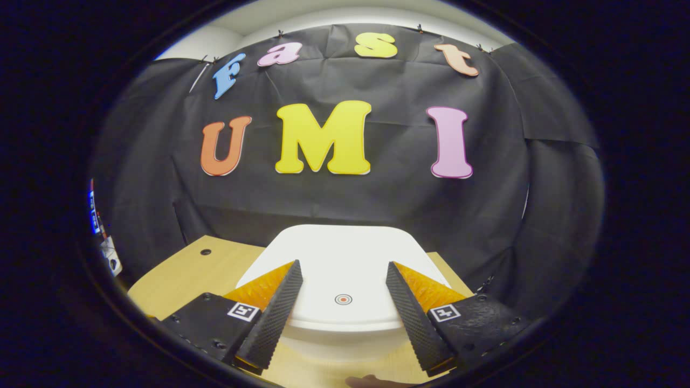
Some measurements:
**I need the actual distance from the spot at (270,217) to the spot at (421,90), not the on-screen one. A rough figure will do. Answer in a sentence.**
They're about 822 millimeters apart.

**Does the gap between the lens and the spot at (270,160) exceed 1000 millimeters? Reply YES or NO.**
NO

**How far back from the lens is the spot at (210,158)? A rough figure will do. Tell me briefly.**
590 millimeters.

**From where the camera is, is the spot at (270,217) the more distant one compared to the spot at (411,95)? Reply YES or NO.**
YES

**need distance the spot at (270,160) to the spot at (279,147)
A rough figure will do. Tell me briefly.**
Roughly 66 millimeters.

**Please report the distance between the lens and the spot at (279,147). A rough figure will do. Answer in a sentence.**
I'd say 584 millimeters.

